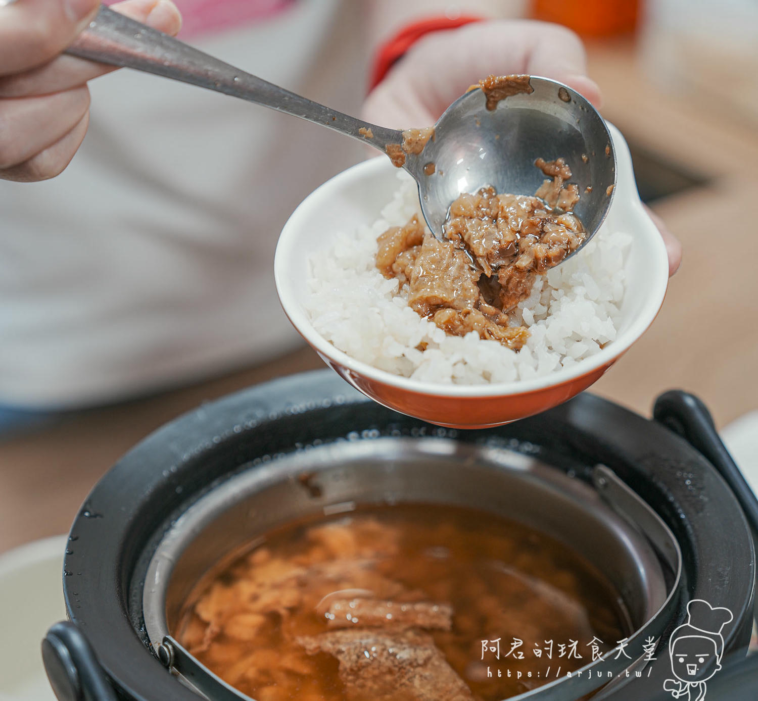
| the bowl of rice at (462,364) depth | 13.8 inches. |
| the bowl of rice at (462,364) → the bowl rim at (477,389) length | 0.7 inches. |
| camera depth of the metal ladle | 15.6 inches. |
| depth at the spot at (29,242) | 21.9 inches. |
